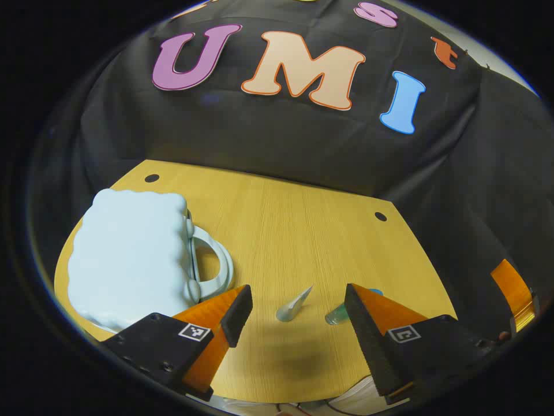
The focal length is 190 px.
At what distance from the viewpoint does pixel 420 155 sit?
1.770 feet

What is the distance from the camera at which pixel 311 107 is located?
48.9cm

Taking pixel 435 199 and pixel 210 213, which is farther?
pixel 435 199

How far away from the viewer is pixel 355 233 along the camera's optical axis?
49.6 centimetres

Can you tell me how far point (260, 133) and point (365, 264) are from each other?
54.3 centimetres

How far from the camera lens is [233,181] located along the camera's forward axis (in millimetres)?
606

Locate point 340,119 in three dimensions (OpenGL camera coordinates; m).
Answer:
(0.194, 0.326, -0.505)

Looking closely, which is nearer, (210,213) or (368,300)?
(368,300)

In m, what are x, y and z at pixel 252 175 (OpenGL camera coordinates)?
(-0.090, 0.131, -0.656)

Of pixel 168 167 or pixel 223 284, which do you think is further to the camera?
pixel 168 167

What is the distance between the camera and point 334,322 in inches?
10.44

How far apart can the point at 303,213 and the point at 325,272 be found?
0.707ft

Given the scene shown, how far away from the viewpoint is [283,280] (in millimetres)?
344

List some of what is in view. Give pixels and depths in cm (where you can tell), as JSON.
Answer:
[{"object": "silver-grey tube", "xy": [293, 305]}, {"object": "wooden table", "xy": [302, 231], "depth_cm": 46.8}, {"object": "teal tube", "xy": [338, 315]}]

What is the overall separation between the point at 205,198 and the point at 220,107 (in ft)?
1.12

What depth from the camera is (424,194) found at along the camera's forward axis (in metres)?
0.56

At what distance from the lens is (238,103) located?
0.49m

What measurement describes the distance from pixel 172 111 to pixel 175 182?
0.30 metres
